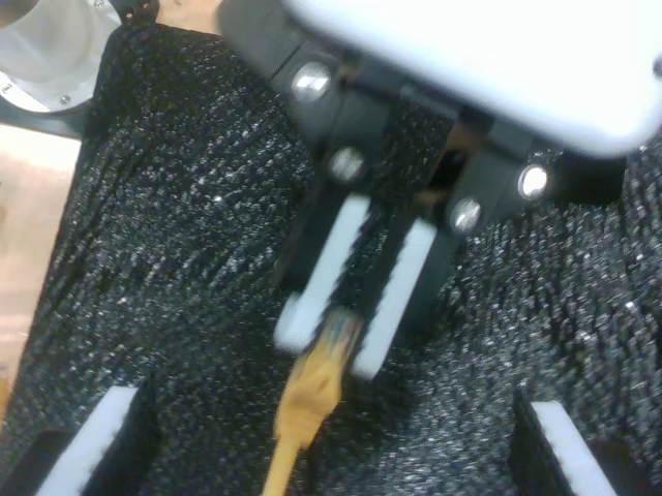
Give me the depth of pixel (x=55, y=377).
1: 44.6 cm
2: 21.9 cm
1
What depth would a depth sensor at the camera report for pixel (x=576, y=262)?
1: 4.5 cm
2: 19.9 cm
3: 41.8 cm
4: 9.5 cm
3
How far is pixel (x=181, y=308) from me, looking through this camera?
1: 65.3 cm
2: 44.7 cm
2
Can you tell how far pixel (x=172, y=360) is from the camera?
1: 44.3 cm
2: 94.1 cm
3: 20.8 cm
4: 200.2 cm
1
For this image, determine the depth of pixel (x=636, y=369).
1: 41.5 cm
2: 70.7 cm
1
